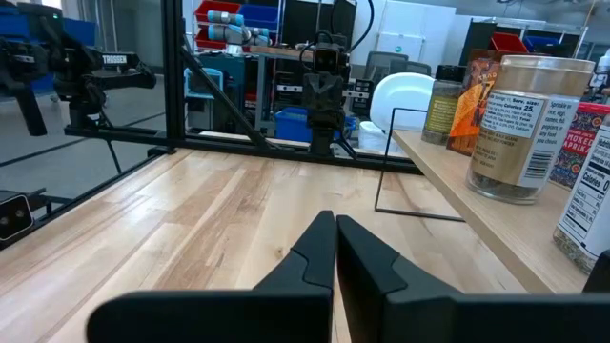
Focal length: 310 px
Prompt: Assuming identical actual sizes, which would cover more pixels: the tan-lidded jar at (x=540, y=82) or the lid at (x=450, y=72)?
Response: The tan-lidded jar

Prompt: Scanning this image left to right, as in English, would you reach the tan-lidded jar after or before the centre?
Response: After

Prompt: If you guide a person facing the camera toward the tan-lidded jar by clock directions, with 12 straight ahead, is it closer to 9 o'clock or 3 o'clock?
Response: 9 o'clock

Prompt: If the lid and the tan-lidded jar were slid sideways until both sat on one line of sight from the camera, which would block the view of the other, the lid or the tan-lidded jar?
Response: The tan-lidded jar

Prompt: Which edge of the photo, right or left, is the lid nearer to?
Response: Right

